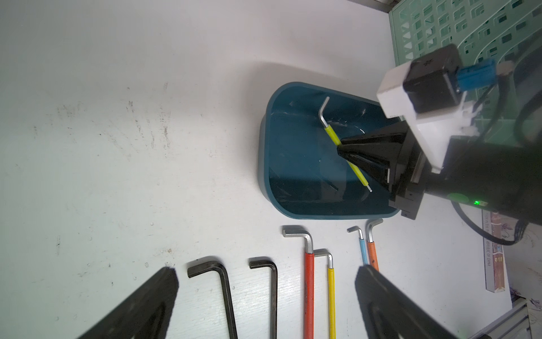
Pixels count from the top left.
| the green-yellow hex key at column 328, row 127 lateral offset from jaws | right 3 inches |
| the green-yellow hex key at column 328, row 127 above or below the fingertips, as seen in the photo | above |
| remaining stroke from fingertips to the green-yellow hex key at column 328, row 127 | 8 inches |
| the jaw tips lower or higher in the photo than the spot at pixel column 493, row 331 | higher |
